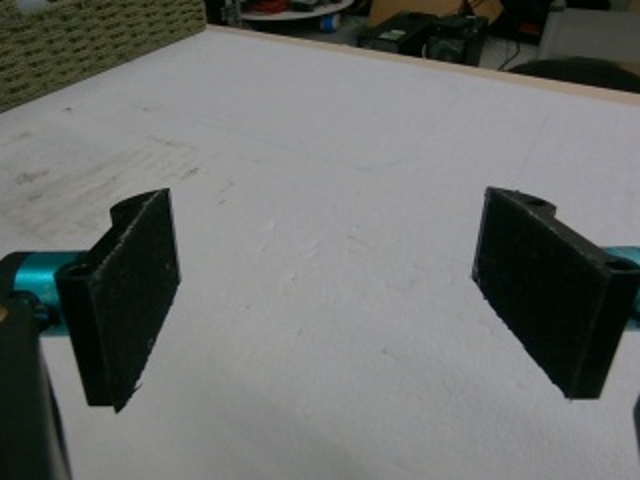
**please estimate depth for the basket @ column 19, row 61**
0.390m.

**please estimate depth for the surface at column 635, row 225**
0.252m.

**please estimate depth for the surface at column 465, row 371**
0.182m.

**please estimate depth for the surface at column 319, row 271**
0.226m.

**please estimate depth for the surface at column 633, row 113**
0.357m.

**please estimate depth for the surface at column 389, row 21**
1.709m.

